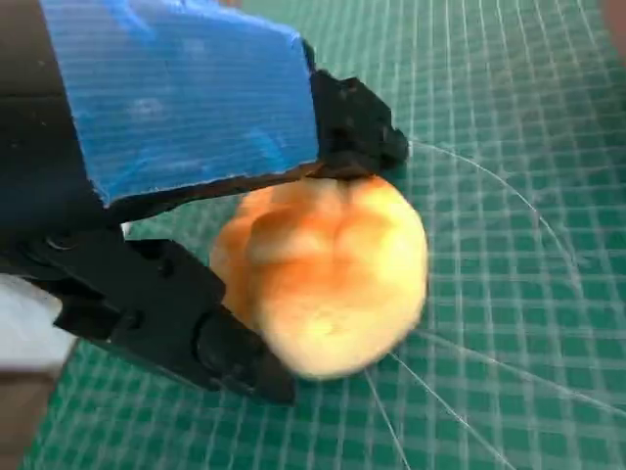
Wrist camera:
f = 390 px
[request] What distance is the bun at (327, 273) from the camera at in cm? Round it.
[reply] 12 cm
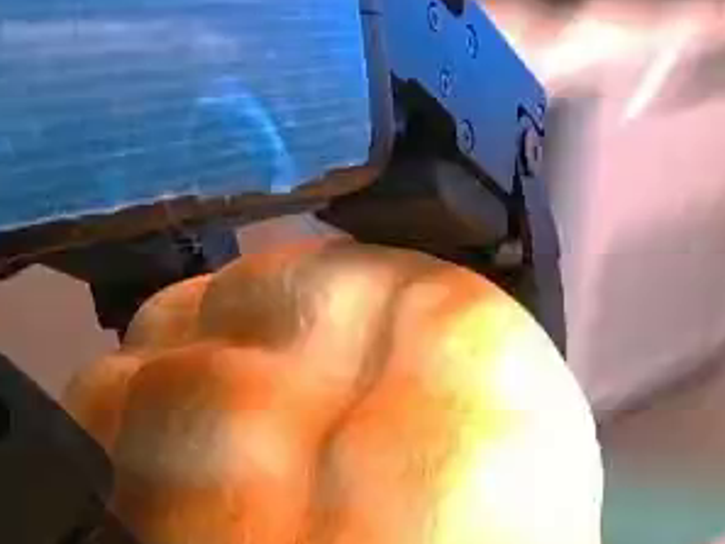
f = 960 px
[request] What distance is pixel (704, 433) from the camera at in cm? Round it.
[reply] 164 cm
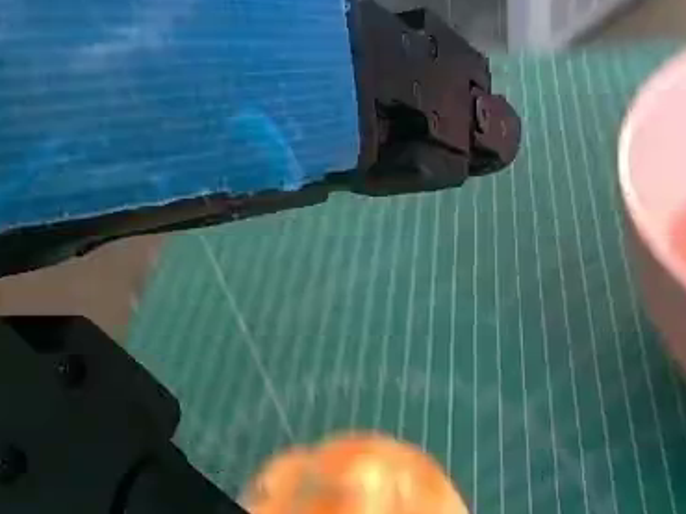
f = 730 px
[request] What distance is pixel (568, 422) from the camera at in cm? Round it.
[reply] 27 cm
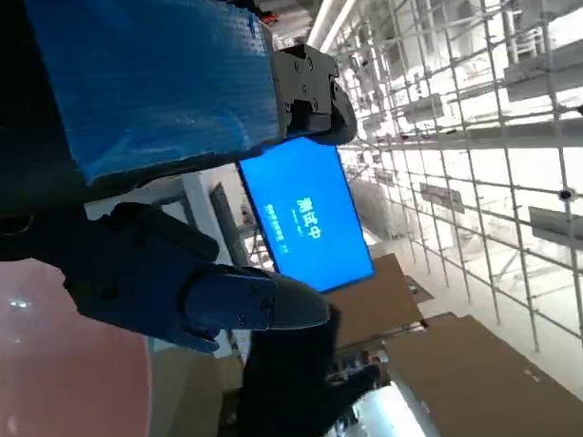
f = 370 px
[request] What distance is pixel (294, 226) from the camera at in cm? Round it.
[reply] 137 cm
